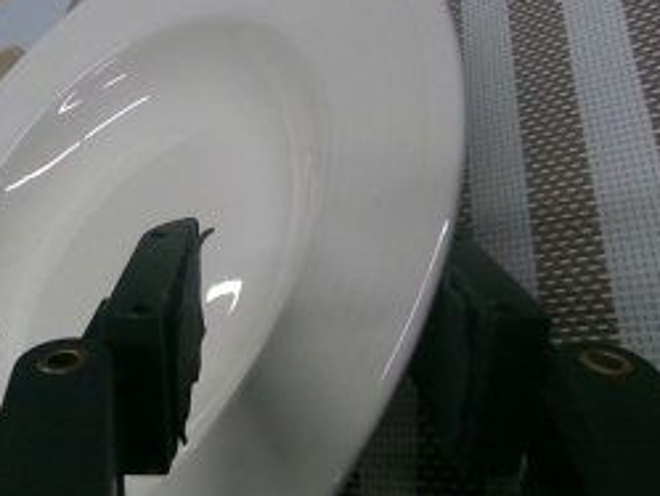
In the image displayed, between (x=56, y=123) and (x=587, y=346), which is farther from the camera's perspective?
(x=56, y=123)

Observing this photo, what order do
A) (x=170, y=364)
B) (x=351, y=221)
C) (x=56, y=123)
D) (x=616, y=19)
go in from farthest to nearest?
(x=56, y=123)
(x=616, y=19)
(x=351, y=221)
(x=170, y=364)

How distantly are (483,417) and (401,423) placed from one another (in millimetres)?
40

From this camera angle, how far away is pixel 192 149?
0.17m

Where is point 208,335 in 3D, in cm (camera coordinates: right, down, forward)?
(-3.0, 2.1, 13.9)

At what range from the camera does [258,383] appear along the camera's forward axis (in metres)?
0.10

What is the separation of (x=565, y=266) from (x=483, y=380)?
1.90 inches

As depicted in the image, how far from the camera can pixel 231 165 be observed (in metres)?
0.16

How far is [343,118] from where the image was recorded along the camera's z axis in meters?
0.12

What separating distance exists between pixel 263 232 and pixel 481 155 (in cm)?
5.3

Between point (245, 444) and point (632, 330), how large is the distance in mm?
67

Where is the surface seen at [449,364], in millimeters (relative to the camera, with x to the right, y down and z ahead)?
(16, 16, 80)

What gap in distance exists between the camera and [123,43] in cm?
18.6

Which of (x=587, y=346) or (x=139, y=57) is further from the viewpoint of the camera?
(x=139, y=57)

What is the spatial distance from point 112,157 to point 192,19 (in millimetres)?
55

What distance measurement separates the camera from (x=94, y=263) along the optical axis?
17.3 cm

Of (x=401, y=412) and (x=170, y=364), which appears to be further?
(x=401, y=412)

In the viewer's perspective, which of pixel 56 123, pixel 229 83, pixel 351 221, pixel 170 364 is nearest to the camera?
pixel 170 364

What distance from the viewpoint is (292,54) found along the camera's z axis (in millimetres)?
139

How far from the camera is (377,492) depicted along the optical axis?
0.354ft

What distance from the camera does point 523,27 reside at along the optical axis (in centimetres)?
14.5

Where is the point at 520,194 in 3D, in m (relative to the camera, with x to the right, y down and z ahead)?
(0.039, -0.011, 0.125)

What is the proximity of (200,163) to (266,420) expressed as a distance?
99mm
